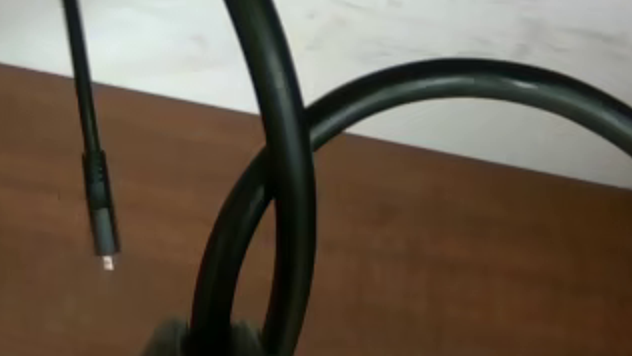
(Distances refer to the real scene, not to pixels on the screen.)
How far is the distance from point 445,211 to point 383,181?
0.191 ft

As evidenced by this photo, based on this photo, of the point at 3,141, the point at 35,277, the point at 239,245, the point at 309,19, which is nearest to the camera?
the point at 239,245

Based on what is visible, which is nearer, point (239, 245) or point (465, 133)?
point (239, 245)

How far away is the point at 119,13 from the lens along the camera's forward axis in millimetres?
481

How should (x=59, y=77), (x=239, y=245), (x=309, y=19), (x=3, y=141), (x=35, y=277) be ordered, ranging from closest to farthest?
(x=239, y=245) < (x=309, y=19) < (x=35, y=277) < (x=3, y=141) < (x=59, y=77)

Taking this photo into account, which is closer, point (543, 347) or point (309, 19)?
point (309, 19)

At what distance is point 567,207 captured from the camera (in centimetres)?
62.2

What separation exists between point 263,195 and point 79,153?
507mm

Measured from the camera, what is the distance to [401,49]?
48.8cm

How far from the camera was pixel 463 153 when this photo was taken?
620mm

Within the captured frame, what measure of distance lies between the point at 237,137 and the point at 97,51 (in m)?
0.15

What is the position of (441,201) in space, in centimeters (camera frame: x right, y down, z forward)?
(10.7, 1.9, 60.0)

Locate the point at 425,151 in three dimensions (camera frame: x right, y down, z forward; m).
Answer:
(0.097, -0.026, 0.618)

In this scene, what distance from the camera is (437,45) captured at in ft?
1.57

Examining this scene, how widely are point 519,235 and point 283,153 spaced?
55.1cm

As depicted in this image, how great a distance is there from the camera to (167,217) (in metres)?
0.54

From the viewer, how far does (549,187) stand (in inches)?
24.69

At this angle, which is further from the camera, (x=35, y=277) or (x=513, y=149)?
(x=513, y=149)

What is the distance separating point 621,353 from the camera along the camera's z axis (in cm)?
57.5

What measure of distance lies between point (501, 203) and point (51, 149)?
0.40 m

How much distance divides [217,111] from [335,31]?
164mm

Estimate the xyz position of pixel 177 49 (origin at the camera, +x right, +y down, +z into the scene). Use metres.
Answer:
(-0.114, -0.106, 0.519)

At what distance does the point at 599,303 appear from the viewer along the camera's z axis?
0.59 metres
